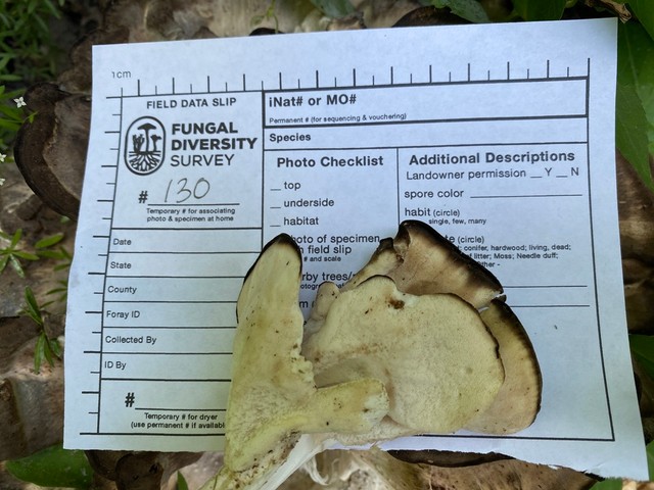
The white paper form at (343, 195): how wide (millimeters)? 151 mm
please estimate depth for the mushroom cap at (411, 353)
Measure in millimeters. 170 mm
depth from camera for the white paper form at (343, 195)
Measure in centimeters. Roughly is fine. 22 cm
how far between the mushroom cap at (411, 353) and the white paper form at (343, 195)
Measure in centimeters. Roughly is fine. 6 cm
